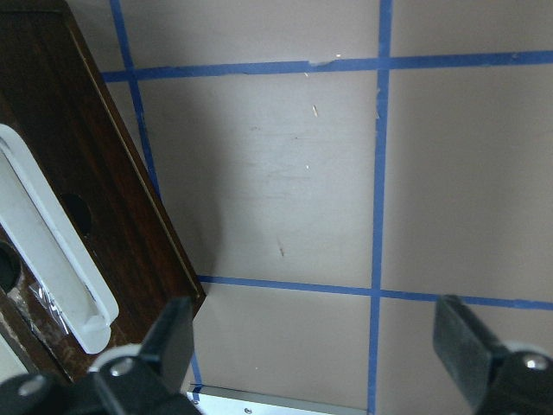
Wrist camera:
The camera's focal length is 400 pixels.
Current distance from fingertips to the handle located at (52, 252)?
1: 8.4 in
2: 2.5 in
3: 1.4 in
4: 4.6 in
1
